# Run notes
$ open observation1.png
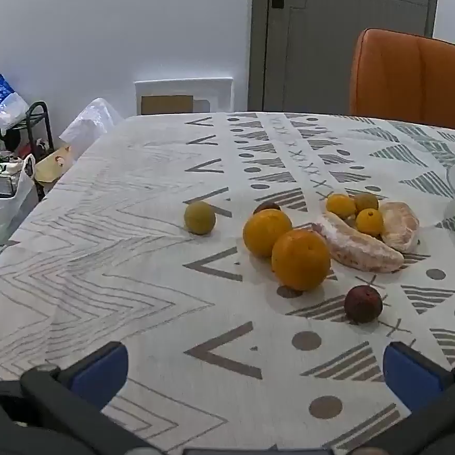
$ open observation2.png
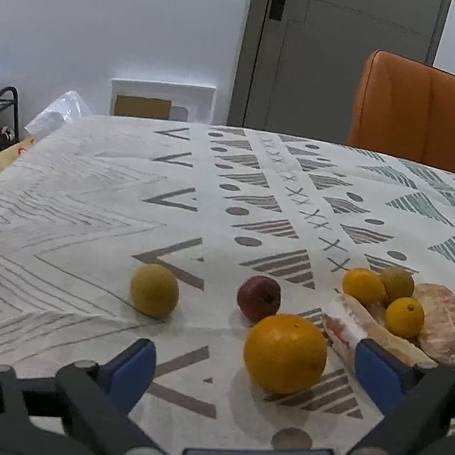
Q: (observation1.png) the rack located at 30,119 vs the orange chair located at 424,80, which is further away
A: The rack.
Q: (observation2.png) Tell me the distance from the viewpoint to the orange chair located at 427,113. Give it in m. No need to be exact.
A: Roughly 0.78 metres.
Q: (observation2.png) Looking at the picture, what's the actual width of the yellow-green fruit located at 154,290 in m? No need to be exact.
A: Roughly 0.03 metres.
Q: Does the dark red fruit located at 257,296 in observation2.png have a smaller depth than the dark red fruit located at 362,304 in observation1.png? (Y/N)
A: Y.
